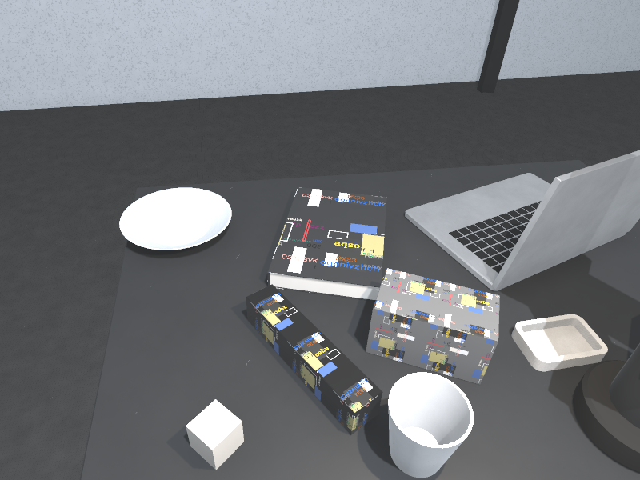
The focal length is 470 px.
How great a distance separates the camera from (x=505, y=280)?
653 mm

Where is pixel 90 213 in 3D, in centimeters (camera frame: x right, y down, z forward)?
(-107.0, -12.5, 217.4)

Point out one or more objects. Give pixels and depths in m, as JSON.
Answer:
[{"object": "block", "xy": [215, 434], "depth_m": 0.441}, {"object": "tray", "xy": [558, 342], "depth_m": 0.594}, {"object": "book", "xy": [331, 245], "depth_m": 0.690}, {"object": "box", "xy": [434, 325], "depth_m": 0.510}]

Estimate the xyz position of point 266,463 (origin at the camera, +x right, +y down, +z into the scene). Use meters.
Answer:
(-0.053, 0.219, 0.459)

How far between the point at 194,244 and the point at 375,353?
0.311 metres

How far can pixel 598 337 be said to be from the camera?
1.921 ft

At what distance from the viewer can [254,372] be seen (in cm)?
54.2

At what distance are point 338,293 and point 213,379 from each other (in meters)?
0.204

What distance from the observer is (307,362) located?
504 millimetres

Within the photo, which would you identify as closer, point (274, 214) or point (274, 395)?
point (274, 395)

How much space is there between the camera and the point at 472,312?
1.723 feet

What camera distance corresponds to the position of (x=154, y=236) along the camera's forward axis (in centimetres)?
72.6

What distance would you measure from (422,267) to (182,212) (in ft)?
1.312

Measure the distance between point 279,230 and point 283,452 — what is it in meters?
0.372

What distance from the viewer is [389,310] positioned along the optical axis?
522mm

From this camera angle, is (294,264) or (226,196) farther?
(226,196)

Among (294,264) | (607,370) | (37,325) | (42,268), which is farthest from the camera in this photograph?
(42,268)

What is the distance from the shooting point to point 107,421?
48.6cm
